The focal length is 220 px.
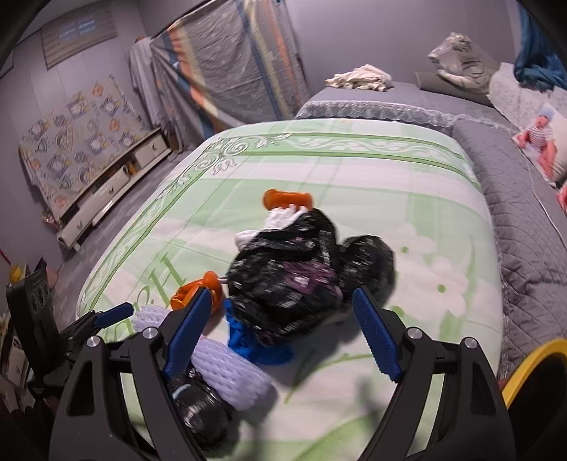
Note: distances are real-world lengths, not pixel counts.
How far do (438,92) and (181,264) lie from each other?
6.560 feet

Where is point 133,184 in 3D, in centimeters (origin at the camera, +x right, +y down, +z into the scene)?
(-185.3, -57.0, 217.9)

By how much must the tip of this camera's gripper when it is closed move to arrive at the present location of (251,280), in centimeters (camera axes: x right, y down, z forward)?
(-2.5, 0.1, 3.1)

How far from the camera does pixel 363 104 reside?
3.419 ft

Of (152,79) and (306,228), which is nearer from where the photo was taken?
(306,228)

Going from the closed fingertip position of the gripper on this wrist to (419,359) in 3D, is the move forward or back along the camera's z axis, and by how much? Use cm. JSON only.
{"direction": "back", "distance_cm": 7.3}

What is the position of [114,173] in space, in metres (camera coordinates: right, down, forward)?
(-2.058, -0.698, 2.000)

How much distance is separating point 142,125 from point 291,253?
3.18 metres

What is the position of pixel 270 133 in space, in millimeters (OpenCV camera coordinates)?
(-35, -256, 536)

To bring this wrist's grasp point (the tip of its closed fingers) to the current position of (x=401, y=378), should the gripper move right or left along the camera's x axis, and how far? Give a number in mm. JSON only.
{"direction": "right", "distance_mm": 40}

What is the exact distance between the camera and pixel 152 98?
2.09 m

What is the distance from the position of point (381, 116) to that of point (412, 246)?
1.12 metres

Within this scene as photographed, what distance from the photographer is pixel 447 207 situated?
0.24m

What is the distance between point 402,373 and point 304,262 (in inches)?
4.95

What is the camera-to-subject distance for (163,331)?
75mm

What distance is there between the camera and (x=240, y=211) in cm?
34.9

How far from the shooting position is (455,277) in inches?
6.96

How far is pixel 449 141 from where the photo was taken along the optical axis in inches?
14.65

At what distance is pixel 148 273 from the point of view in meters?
0.29

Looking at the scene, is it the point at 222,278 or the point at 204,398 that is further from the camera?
the point at 222,278

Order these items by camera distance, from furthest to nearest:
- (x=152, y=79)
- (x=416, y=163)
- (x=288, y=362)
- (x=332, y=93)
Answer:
(x=152, y=79), (x=332, y=93), (x=416, y=163), (x=288, y=362)

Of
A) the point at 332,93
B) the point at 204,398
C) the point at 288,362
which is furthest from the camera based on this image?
the point at 332,93

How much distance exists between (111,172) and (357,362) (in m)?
2.92

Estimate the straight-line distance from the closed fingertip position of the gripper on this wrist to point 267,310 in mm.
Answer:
30

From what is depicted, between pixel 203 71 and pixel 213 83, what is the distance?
18.3 centimetres

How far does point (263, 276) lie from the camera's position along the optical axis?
0.535ft

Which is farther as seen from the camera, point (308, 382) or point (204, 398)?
point (308, 382)
